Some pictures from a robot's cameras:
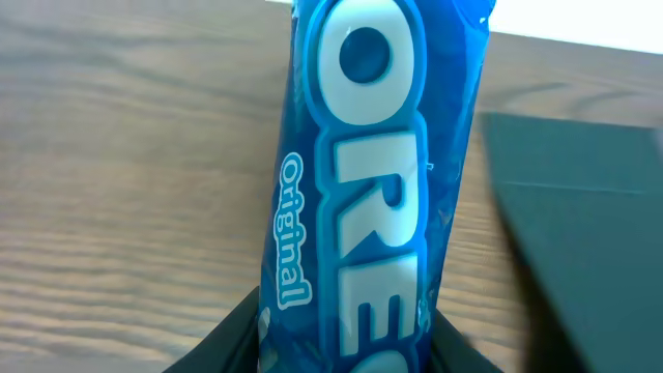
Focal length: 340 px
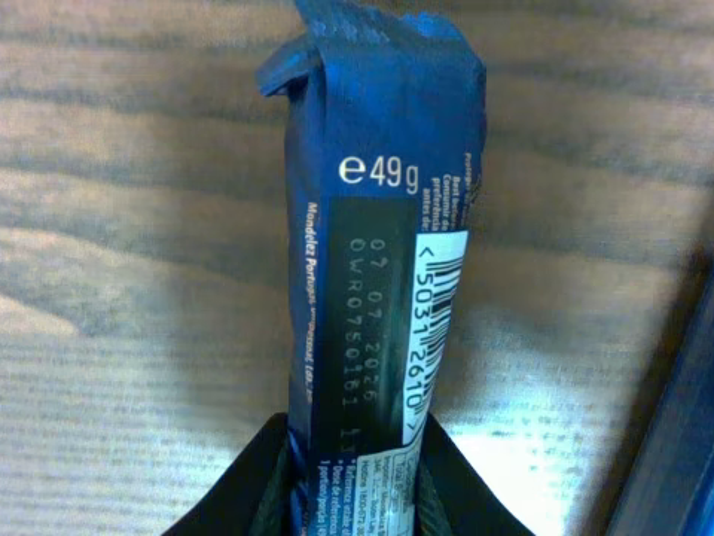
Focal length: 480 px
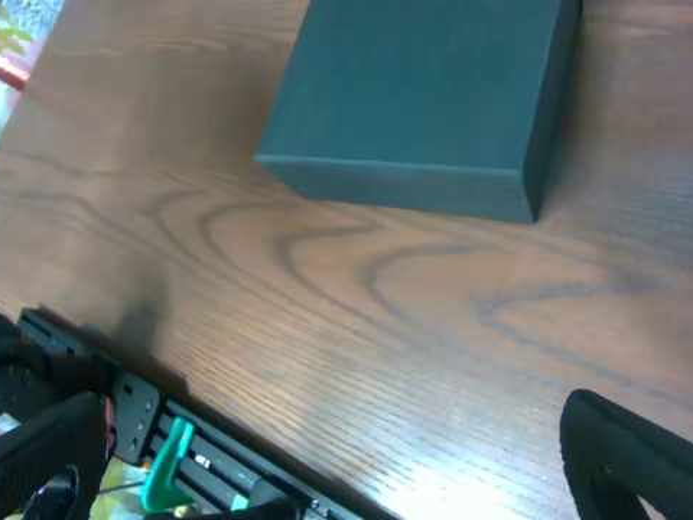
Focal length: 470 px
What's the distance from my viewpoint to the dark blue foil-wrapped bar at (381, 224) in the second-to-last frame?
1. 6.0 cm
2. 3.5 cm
1
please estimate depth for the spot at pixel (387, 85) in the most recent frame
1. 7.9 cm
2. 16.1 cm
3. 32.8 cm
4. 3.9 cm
3
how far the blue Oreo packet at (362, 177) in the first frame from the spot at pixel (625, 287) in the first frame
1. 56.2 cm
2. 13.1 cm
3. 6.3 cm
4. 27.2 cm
4
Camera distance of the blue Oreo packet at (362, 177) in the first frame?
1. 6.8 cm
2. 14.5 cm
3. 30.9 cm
1
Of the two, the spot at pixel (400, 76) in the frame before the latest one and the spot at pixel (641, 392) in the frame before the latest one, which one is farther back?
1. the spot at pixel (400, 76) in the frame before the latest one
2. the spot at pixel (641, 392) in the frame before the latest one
2
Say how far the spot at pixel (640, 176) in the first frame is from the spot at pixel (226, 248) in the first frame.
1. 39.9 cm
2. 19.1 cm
1
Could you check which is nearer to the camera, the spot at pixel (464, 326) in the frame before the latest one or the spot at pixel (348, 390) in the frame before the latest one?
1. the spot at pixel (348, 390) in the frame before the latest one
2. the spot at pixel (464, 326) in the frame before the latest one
1
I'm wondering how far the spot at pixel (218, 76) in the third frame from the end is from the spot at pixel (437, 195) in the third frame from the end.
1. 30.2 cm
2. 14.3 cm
1
